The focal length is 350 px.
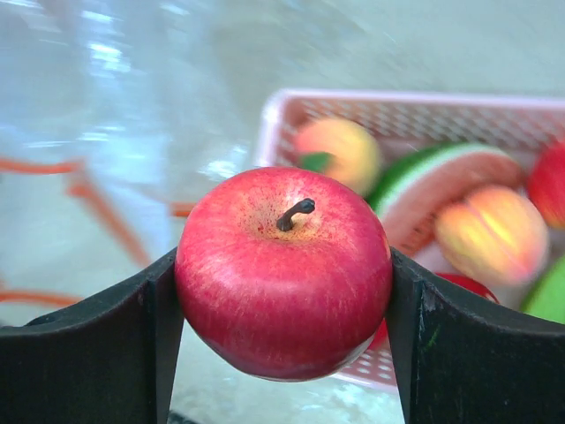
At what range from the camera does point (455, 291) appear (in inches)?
3.72

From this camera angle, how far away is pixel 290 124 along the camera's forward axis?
0.952 ft

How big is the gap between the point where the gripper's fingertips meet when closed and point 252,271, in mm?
48

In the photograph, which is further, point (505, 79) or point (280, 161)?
point (505, 79)

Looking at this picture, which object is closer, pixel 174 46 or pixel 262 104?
pixel 262 104

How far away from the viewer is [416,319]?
0.11 m

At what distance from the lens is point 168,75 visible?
408mm

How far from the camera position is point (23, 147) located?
1.503 feet

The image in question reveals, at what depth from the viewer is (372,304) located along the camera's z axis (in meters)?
0.11

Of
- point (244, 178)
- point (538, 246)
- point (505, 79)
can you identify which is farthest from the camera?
point (505, 79)

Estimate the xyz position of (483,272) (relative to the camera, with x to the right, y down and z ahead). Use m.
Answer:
(0.136, 0.039, 0.240)

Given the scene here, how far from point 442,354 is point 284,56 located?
35.3cm

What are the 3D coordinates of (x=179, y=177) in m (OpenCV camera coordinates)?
(-0.122, -0.044, 0.389)

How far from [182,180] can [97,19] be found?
0.846ft

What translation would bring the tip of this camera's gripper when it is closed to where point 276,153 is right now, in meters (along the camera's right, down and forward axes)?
(-0.008, -0.066, 0.127)

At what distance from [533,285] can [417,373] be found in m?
0.21

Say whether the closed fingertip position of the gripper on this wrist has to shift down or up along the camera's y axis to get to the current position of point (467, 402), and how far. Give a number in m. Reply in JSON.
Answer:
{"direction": "down", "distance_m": 0.026}

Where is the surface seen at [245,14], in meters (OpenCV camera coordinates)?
(-0.048, -0.229, 0.389)

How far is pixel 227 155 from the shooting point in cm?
37.6

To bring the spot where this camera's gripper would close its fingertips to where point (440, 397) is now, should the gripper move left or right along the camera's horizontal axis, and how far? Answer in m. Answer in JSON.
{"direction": "right", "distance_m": 0.041}

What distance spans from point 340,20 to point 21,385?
0.39m

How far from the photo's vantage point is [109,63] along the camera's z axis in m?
0.43

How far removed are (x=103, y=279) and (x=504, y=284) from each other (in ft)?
1.32

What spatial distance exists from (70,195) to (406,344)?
17.61 inches

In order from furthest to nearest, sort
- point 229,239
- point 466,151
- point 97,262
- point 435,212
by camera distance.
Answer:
point 97,262 > point 435,212 > point 466,151 > point 229,239

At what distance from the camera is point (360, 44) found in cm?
35.0

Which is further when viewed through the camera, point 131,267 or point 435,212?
point 131,267
